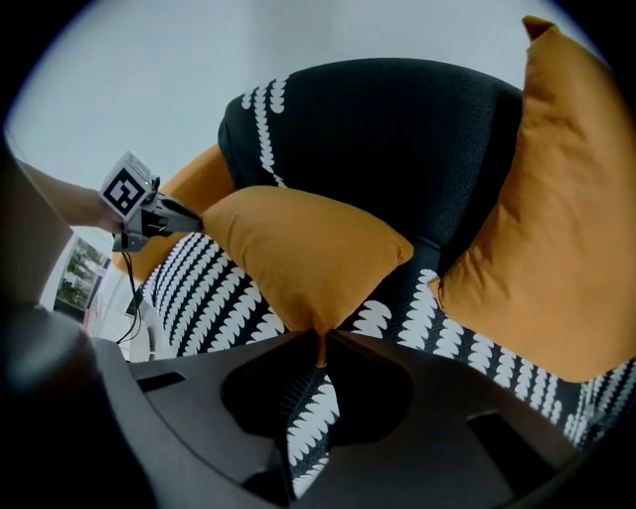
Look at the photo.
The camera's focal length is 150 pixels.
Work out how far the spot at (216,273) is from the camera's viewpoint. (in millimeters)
It's roughly 286 mm from the lens.

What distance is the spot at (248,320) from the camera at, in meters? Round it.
Looks like 0.22 m.

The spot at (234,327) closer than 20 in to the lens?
yes

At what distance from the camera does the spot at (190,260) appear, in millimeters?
It's about 328 mm away.

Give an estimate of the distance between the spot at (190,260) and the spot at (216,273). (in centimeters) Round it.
Looks like 13 cm.

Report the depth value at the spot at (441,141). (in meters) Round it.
Estimated at 0.14 m.

